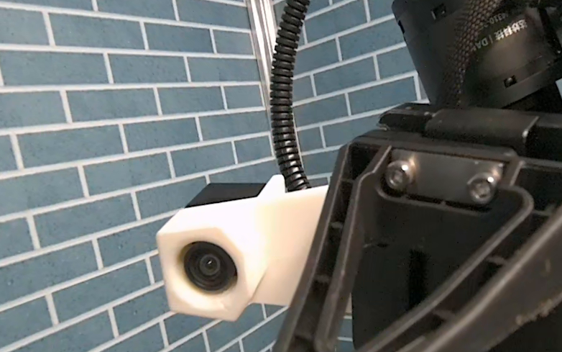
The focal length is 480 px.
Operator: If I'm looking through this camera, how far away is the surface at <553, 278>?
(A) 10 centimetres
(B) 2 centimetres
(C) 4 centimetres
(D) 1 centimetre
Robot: (A) 10 centimetres
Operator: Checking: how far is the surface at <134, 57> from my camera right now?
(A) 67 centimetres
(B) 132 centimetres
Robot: (A) 67 centimetres
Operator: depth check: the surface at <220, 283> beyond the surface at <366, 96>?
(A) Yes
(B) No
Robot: (B) No
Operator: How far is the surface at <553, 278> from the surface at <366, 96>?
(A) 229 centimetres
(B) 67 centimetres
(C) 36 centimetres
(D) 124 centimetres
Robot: (B) 67 centimetres
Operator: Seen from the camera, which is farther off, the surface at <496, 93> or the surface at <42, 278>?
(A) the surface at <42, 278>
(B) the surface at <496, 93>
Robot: (A) the surface at <42, 278>
